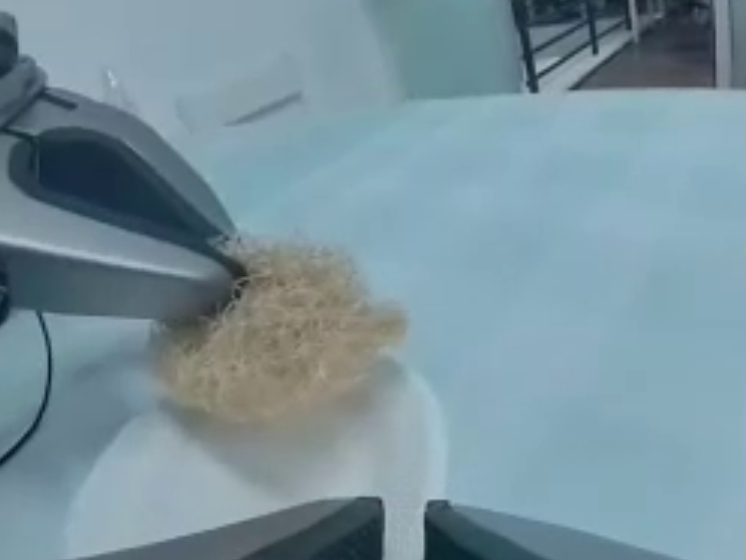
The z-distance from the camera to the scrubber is 13.5 cm.
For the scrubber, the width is 6.6 cm.
